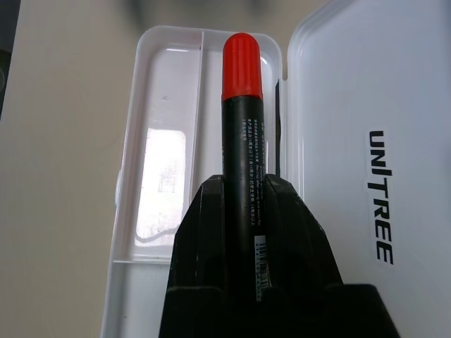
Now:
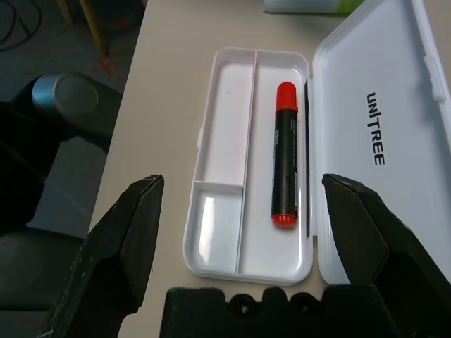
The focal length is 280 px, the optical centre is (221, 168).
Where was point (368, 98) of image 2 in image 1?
[372, 139]
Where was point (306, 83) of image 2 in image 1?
[277, 85]
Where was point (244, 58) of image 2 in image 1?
[186, 41]
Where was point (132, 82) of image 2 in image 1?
[14, 83]
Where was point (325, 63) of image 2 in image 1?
[306, 53]
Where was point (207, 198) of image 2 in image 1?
[138, 274]
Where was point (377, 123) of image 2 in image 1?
[384, 188]
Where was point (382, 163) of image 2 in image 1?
[388, 261]
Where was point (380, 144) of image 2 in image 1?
[387, 226]
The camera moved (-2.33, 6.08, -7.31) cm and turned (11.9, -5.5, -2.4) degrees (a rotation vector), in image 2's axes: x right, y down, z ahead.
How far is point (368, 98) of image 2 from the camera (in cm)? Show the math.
In image 1: (372, 139)
Lens distortion: small
Corrected for the turn = (372, 139) rotated by (-11.9, 5.5, 2.4) degrees = (409, 205)
Parallax in y = 205 − 98 = 107 px
Pixels from centre = 205 − 168 = 37 px
Depth = (focal length × move down − pixels from centre × move ahead) / parallax = (280 × 6.08 − 37 × (-7.31)) / 107 = (1702.4 − (-270.47)) / 107 = 1972.87 / 107 = 18.4 cm
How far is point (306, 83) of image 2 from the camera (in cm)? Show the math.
In image 1: (277, 85)
Lens distortion: small
Corrected for the turn = (277, 85) rotated by (-11.9, 5.5, 2.4) degrees = (305, 147)
Parallax in y = 147 − 83 = 64 px
Pixels from centre = 147 − 168 = -21 px
Depth = (focal length × move down − pixels from centre × move ahead) / parallax = (280 × 6.08 − (-21) × (-7.31)) / 64 = (1702.4 − 153.51) / 64 = 1548.89 / 64 = 24.2 cm
